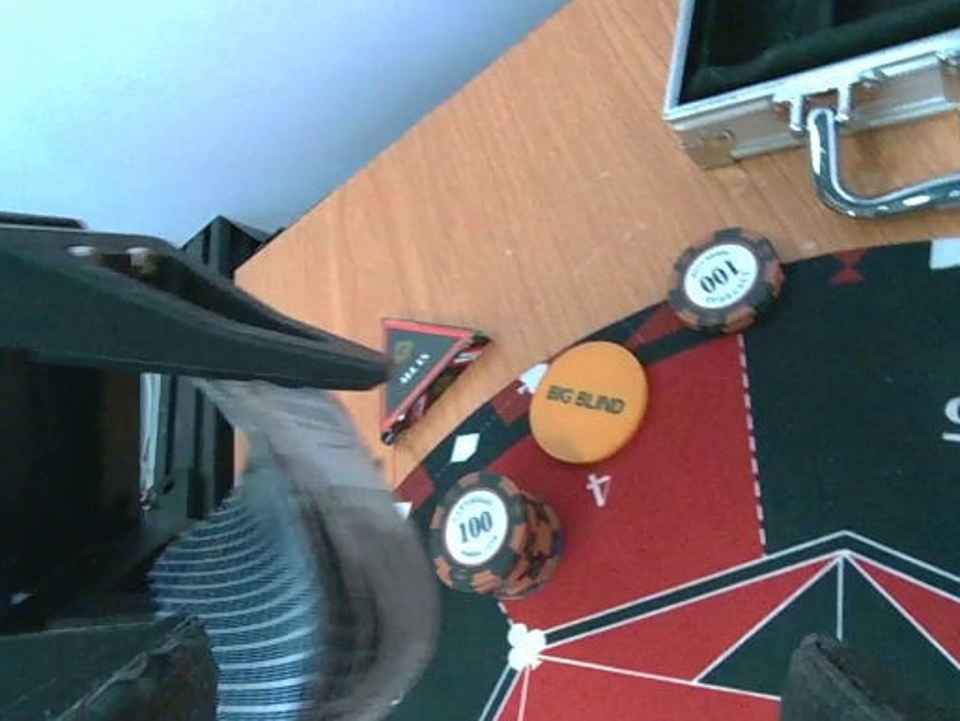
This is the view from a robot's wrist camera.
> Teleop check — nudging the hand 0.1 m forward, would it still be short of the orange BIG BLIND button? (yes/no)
Yes.
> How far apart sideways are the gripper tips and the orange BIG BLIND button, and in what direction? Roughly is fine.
0.03 m right.
